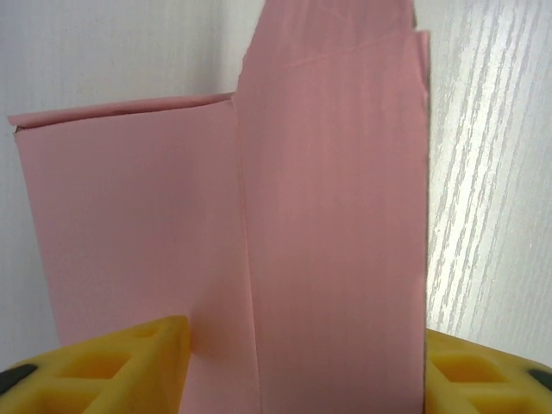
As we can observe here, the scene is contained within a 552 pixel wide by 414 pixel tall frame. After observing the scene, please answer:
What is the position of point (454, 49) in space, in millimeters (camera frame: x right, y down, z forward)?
(72, -63, 134)

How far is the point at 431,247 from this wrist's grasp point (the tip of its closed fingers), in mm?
92

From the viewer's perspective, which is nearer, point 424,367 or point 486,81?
point 424,367

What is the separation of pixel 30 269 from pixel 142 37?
5.23 inches

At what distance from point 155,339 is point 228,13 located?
0.13 meters

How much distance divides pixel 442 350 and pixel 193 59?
0.14 m

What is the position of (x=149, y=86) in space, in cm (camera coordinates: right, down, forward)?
(-5.6, -5.4, 15.2)

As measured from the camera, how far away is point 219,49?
14.5 cm

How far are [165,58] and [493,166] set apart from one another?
149 mm

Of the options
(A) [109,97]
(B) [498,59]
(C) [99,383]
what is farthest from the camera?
(A) [109,97]

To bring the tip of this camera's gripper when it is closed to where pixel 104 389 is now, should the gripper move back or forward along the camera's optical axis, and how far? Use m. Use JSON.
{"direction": "back", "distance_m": 0.036}

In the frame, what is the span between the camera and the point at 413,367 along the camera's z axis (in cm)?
6.4

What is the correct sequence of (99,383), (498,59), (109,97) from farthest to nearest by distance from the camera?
(109,97) > (498,59) > (99,383)

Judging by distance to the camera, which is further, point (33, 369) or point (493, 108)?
point (493, 108)

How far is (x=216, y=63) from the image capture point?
0.15 meters

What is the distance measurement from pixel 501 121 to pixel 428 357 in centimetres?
11.5

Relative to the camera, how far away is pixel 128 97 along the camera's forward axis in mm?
154

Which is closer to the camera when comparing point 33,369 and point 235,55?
point 33,369

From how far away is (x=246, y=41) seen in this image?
143mm

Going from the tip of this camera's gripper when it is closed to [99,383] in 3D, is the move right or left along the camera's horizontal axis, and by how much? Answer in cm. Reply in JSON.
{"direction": "left", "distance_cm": 3.2}

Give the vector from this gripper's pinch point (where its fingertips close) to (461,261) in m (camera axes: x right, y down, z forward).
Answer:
(0.083, -0.010, 0.058)

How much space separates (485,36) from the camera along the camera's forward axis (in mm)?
132

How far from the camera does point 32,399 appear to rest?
5.6 cm

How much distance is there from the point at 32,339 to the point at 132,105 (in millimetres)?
143

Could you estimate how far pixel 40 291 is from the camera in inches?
7.09

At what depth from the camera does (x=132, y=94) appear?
6.03 inches

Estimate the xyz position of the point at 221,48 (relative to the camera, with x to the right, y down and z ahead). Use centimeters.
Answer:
(-2.2, -6.8, 14.5)
